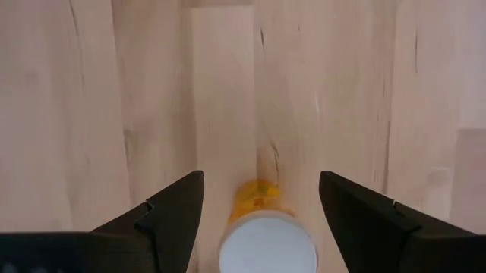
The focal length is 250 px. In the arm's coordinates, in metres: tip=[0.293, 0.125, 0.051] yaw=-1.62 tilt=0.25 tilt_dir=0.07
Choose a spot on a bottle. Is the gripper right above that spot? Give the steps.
Bottle: at (265, 227)
Where the gripper would land: (260, 155)
Offset right in the image ≈ 0.000 m
Offset up in the image ≈ -0.021 m
Image right, in the arm's axes = (cos(yaw), sin(yaw)) = (cos(-1.62), sin(-1.62)) = (-0.049, -0.999)
Image up, in the arm's axes = (-sin(yaw), cos(yaw)) = (0.999, -0.049)
Move = offset right · image right + offset up · image up = 0.000 · (-0.049, -0.999) + (-0.021) · (0.999, -0.049) = (-0.021, 0.001) m
New position = tip + move = (0.293, 0.125) + (-0.021, 0.001) = (0.272, 0.126) m
Distance to move = √((-0.021)² + 0.001²) = 0.021 m
Lined up (within 0.02 m)? 0.021 ≥ 0.02, so no
